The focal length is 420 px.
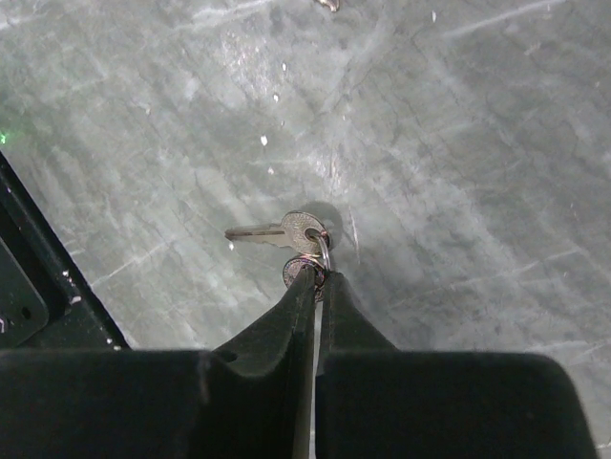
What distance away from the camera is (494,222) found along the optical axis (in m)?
0.13

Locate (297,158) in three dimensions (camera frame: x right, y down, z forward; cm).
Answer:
(-0.3, -2.5, 14.6)

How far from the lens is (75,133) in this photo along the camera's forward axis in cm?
18.1

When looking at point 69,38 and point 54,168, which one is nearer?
point 69,38

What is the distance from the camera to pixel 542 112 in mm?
114

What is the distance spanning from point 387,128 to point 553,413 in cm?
11.3

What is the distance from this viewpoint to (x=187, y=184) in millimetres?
167

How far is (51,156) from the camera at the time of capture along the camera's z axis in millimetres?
190

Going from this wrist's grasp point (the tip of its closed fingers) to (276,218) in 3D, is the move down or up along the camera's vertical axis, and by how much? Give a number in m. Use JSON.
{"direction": "up", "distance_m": 0.022}

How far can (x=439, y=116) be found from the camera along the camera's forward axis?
0.12m

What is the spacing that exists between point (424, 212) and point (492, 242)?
0.077 feet

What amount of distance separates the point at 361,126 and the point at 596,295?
0.09 m

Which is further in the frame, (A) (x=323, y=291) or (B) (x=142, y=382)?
(A) (x=323, y=291)

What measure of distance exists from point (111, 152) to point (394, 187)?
118 millimetres

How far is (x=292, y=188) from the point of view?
150 mm

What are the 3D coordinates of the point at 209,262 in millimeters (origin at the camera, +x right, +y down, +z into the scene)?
(-39, 13, 173)

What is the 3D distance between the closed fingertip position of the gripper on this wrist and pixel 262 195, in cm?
3.8

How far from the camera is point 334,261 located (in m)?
0.15

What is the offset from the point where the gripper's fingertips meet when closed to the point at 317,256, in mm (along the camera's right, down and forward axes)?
(-2, -8, 2)

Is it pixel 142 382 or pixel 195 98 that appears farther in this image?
pixel 195 98

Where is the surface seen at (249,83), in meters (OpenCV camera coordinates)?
(-0.019, -0.051, 0.146)

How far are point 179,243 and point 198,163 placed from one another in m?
0.04

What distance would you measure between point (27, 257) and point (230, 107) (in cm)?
13.1

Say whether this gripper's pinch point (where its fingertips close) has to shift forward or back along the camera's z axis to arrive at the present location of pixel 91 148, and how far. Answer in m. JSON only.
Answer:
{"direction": "forward", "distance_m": 0.031}

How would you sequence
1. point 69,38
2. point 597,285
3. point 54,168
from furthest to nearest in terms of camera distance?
point 54,168, point 69,38, point 597,285

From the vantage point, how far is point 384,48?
126 mm

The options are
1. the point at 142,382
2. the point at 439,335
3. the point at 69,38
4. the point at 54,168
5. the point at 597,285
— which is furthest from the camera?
the point at 54,168
